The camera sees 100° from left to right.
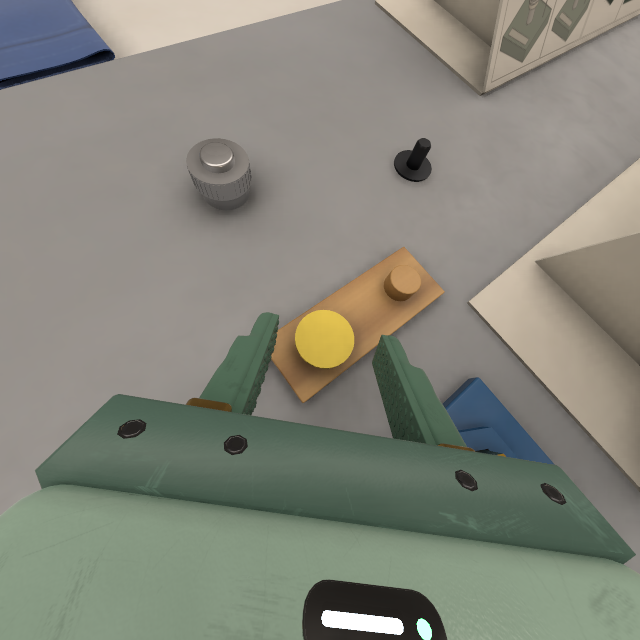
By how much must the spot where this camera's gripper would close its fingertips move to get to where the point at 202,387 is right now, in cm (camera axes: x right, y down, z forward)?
(-8.1, 3.3, 2.3)

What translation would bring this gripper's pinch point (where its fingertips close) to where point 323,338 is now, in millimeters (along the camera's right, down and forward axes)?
(-2, 1, 17)

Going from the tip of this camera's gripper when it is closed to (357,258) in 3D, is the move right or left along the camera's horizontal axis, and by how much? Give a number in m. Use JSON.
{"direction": "right", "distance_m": 0.027}

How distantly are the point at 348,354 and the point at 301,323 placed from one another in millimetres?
36

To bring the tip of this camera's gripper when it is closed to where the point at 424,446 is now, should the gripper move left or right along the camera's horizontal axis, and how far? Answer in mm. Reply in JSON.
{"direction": "right", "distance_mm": 21}

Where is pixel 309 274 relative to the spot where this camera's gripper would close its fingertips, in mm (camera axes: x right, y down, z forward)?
(-12, -47, 58)

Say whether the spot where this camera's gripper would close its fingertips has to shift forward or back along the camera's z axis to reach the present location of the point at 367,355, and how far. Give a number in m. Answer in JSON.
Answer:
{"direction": "forward", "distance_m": 0.044}

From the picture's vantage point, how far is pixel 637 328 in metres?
0.207

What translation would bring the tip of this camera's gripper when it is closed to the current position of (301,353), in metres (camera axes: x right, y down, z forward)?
(-0.016, 0.010, 0.013)

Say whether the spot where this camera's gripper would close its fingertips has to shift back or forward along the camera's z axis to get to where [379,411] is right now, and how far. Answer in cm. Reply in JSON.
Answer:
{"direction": "forward", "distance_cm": 3.2}

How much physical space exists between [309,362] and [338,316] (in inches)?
1.41

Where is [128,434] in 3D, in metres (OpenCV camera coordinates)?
(-0.037, 0.022, 0.052)

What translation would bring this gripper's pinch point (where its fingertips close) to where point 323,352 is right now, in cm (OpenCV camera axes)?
(-0.2, 0.9, 1.5)

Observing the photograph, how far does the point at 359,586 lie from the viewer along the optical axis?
0.038 meters

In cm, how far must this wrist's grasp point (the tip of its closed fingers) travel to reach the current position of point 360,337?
4.6

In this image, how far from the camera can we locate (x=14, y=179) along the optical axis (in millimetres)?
204

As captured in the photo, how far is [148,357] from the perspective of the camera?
0.579 ft

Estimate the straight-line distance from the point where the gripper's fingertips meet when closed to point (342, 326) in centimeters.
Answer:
2.5

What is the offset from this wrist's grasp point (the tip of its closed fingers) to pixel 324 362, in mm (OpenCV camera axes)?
(-1, 15, 13)

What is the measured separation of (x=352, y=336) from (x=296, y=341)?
3.6cm
